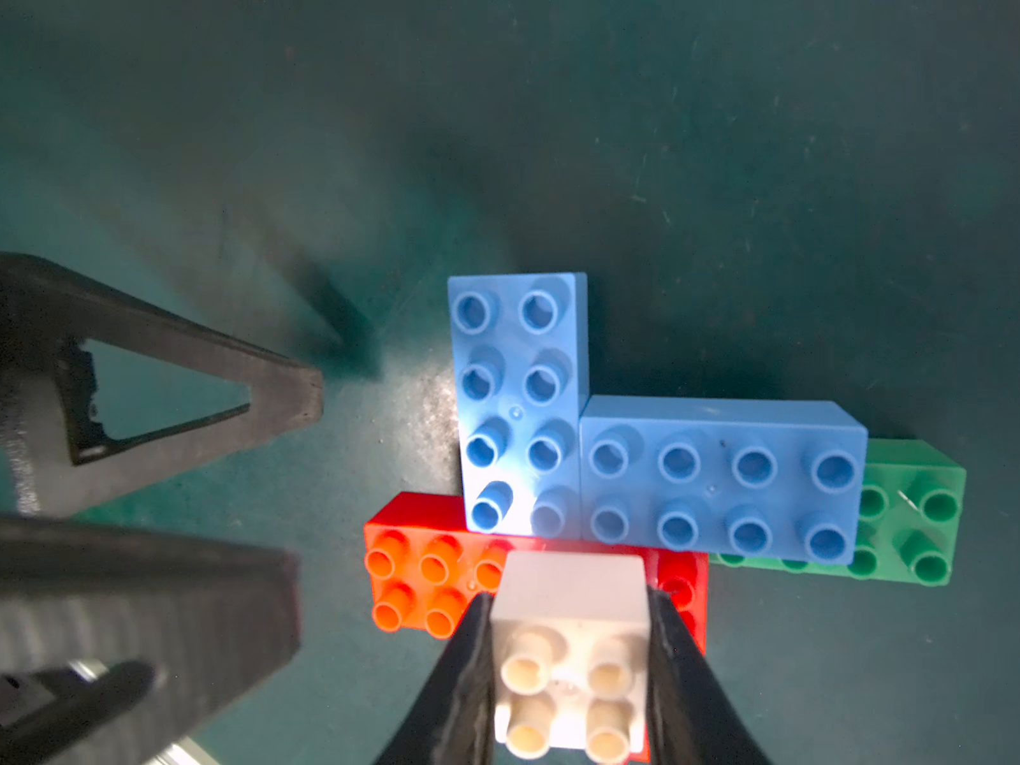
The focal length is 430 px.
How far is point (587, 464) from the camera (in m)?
0.11
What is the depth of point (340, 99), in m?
0.14
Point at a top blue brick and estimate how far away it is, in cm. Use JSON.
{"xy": [704, 473], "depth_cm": 10.4}
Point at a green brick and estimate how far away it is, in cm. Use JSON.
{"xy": [912, 479], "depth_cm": 10.5}
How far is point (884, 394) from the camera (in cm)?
13.0
